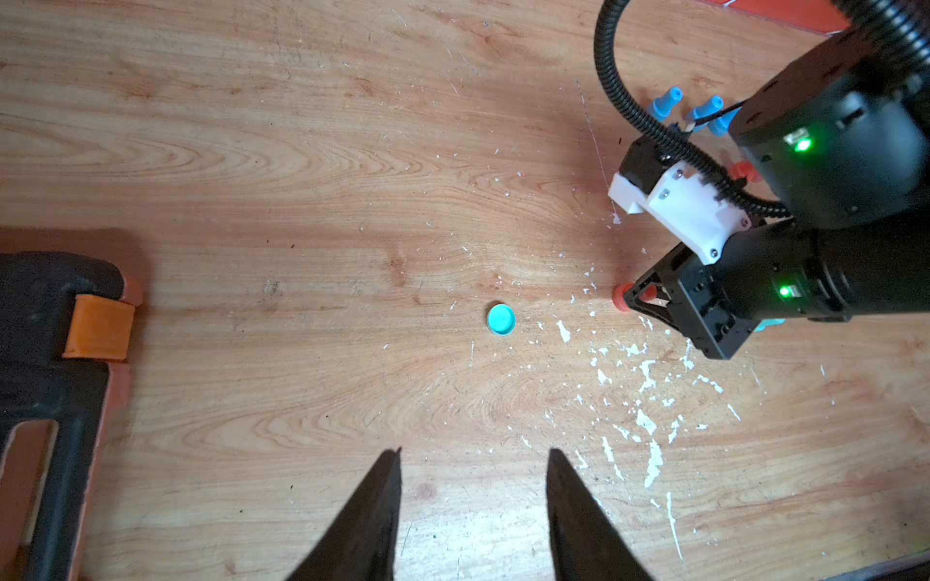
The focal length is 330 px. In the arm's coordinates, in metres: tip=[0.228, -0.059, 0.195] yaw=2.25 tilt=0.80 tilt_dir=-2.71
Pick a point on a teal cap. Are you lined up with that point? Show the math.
Teal cap: pixel (502, 319)
Where the gripper would land if lowered straight down: (416, 416)
Gap right in the picture ≈ 0.074 m
Gap up in the picture ≈ 0.076 m
Picture right, in the arm's axes = (cos(yaw), sin(yaw)) = (cos(2.25), sin(2.25)) = (-0.628, 0.778)
Picture up, in the arm's axes = (-sin(yaw), cos(yaw)) = (-0.778, -0.628)
Move = gap right · picture right + gap up · picture up = 0.074 · (-0.628, 0.778) + 0.076 · (-0.778, -0.628) = (-0.106, 0.010) m
Goal = tip + move = (0.228, -0.059) + (-0.106, 0.010) = (0.122, -0.049) m
Length of the move = √((-0.106)² + 0.010²) = 0.106 m
Lined up (within 0.02 m)? 0.106 ≥ 0.02, so no
